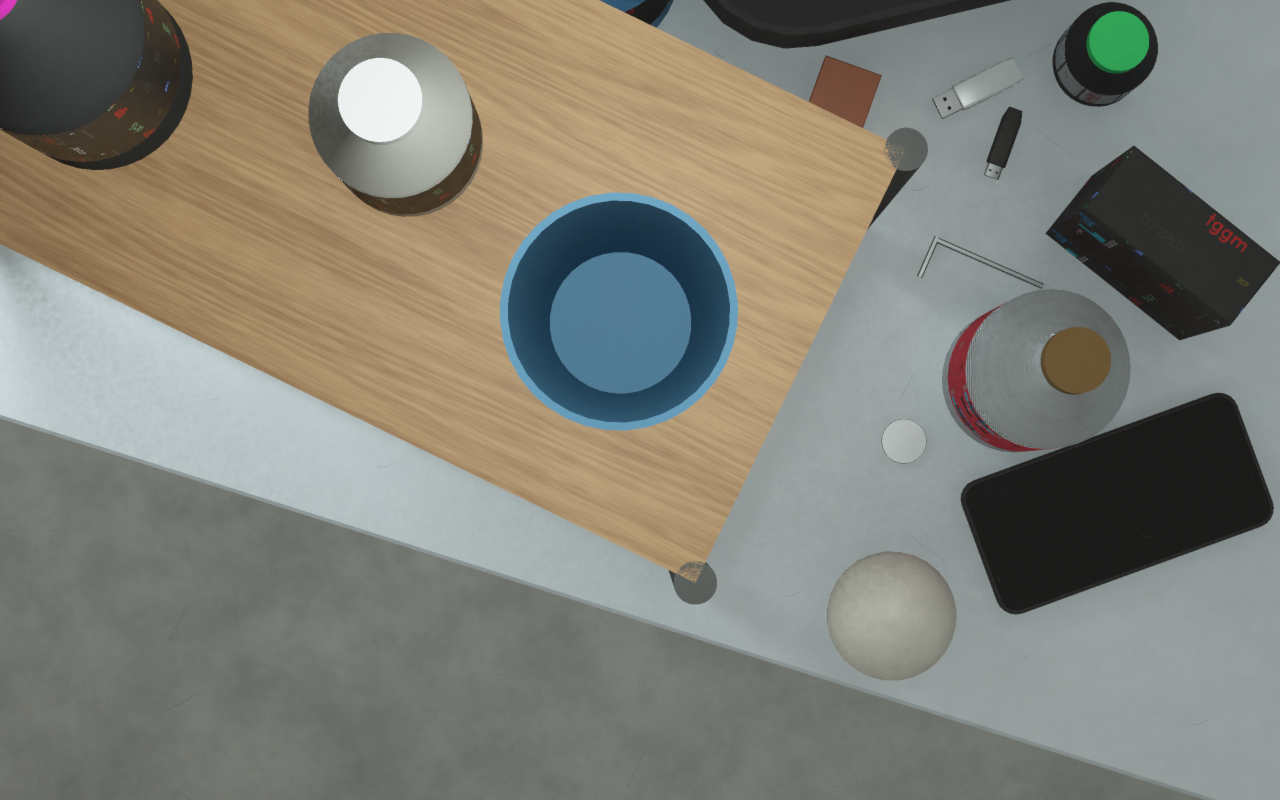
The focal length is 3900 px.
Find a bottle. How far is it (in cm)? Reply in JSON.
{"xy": [1105, 54], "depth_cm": 195.6}
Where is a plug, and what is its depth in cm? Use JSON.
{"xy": [1003, 142], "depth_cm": 204.6}
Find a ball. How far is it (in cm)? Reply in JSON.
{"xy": [891, 616], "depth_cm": 197.9}
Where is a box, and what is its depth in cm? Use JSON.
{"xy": [1162, 246], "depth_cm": 187.0}
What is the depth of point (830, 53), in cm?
205.3
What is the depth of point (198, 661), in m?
2.77
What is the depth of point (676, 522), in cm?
155.2
